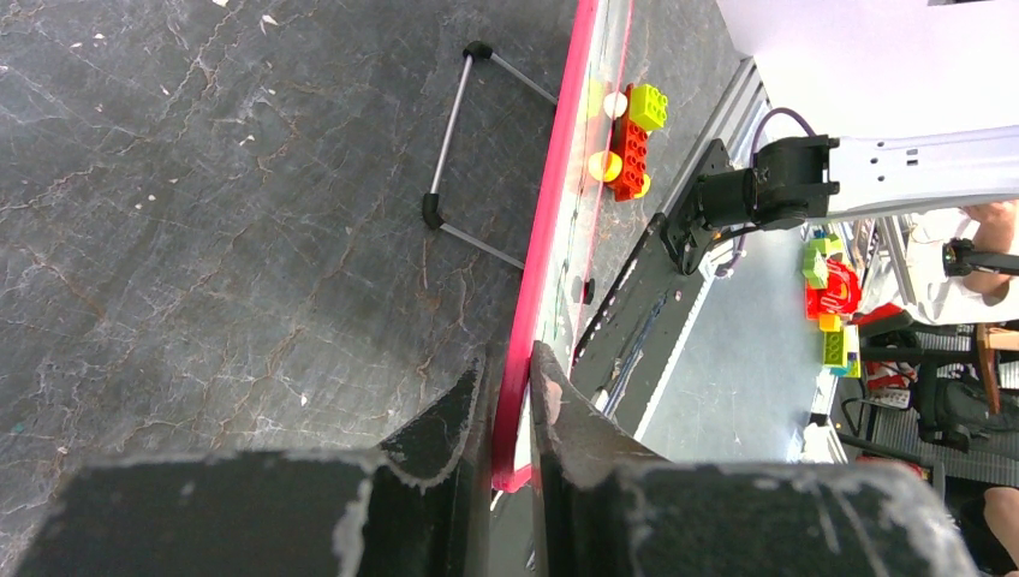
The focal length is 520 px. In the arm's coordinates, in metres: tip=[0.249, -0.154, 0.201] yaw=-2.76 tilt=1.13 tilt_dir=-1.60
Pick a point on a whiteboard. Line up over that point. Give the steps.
Whiteboard: pixel (558, 182)
Where the gripper would land: (292, 348)
Error right in the image ≈ 0.001 m
Error up in the image ≈ 0.047 m
Image right, in the arm's axes = (cos(yaw), sin(yaw)) = (cos(-2.76), sin(-2.76)) = (-0.928, -0.372)
Image up, in the arm's axes = (-sin(yaw), cos(yaw)) = (0.372, -0.928)
Move = error right * image right + error up * image up = 0.001 * (-0.928, -0.372) + 0.047 * (0.372, -0.928) = (0.017, -0.044) m
Goal = tip + move = (0.249, -0.154) + (0.017, -0.044) = (0.266, -0.198) m
Distance to move = sqrt(0.017^2 + (-0.044)^2) = 0.047 m
Lined up to begin with (within 0.02 m)? 0.047 >= 0.02, so no
